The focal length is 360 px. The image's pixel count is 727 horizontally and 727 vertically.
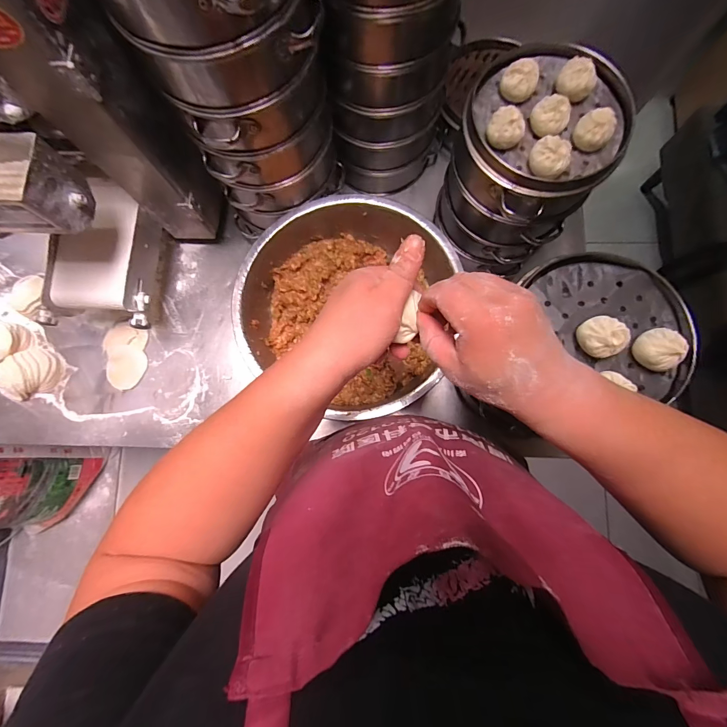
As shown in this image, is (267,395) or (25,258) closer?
(267,395)

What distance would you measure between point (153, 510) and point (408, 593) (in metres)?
0.192

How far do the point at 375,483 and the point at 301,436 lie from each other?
7.0 centimetres

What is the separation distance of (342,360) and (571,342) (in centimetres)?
28.1

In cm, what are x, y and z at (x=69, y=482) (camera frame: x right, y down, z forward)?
(-108.3, 43.8, 127.8)

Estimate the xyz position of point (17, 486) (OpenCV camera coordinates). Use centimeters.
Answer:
(-112.6, 40.1, 112.7)

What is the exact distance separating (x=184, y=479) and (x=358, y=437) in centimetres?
18.1

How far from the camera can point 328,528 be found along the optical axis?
23.7cm

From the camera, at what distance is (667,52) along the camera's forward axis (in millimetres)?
750

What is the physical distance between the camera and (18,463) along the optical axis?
110.7cm

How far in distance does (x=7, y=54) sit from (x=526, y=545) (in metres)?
0.624

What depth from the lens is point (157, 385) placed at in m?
0.641

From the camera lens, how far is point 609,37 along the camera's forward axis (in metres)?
0.717

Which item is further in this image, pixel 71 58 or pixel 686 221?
pixel 686 221

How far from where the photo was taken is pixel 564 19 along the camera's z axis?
730mm

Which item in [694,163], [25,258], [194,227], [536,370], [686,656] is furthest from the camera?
[694,163]

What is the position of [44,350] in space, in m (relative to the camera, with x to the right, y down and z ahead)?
(-0.594, -0.023, 0.652)

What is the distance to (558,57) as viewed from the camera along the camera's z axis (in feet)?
1.504

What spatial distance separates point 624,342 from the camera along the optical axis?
14.23 inches

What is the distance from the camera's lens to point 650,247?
1.664 metres

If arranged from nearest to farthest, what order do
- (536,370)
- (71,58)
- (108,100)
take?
(536,370) → (71,58) → (108,100)

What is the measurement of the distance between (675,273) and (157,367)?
1.731 m
